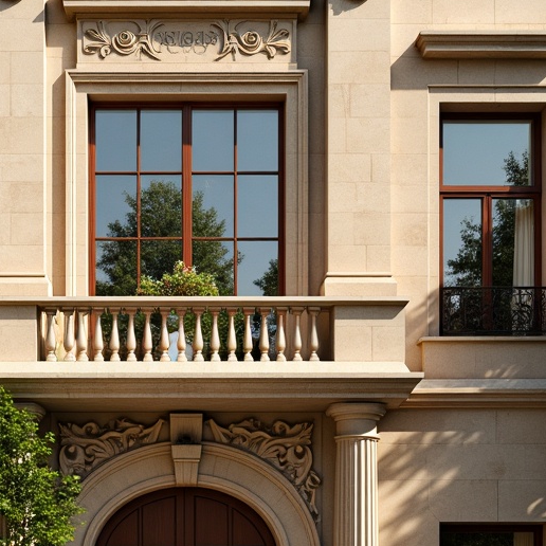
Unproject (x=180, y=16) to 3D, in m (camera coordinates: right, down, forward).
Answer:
(-1.33, -3.69, 17.04)

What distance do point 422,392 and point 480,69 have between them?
4712 mm

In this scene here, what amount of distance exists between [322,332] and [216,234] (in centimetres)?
227

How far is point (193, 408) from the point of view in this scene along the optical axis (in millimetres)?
16249

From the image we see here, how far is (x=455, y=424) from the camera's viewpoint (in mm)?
16863

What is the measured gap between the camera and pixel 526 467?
16.9 meters

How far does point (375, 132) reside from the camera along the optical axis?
55.3 ft

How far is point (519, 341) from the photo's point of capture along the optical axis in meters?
16.9

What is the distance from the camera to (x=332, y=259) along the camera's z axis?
16631mm

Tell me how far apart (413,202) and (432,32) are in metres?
2.42

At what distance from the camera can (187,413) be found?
16274 millimetres

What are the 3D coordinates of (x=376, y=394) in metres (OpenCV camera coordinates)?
(1.36, 1.60, 15.90)

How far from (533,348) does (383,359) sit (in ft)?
7.65

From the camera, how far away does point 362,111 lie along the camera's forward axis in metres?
16.8

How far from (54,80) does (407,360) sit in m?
6.42

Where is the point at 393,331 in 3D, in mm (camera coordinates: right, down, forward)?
(1607, 790, 16192)

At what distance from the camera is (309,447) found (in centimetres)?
1663

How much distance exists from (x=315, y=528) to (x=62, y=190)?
19.3 ft
